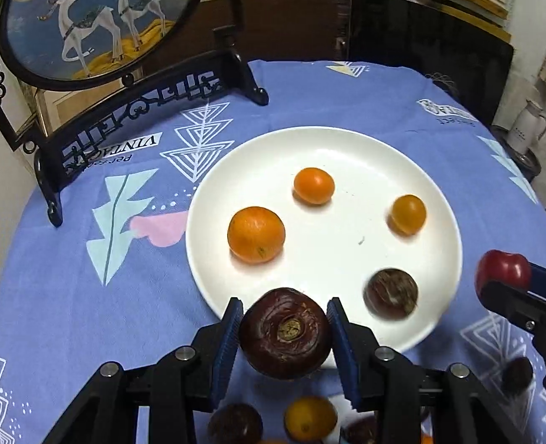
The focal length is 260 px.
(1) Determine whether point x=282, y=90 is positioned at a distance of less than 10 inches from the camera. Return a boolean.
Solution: False
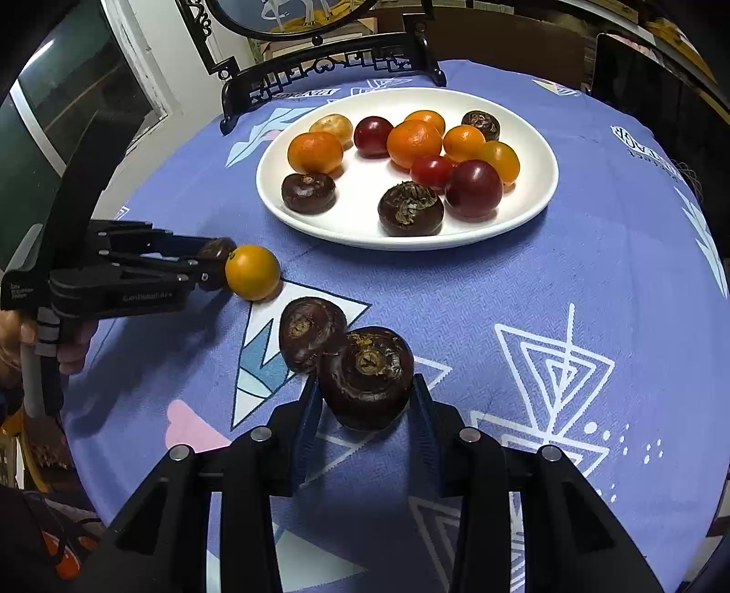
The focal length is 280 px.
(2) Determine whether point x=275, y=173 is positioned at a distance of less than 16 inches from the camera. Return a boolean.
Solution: True
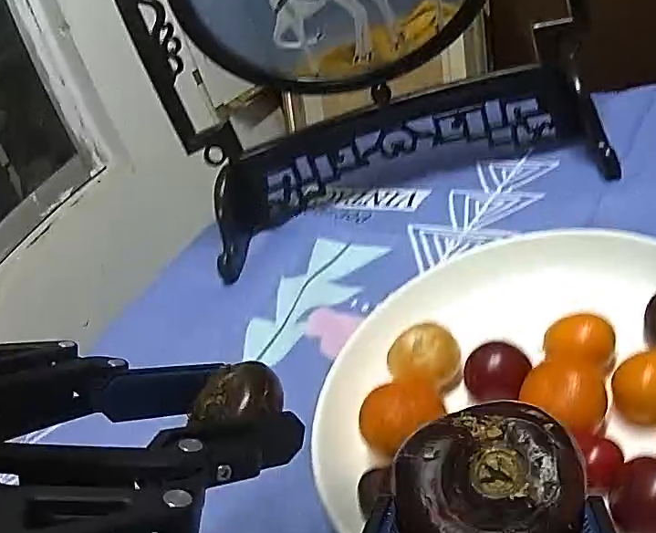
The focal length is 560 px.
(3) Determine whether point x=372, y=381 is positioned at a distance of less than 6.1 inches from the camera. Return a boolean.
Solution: False
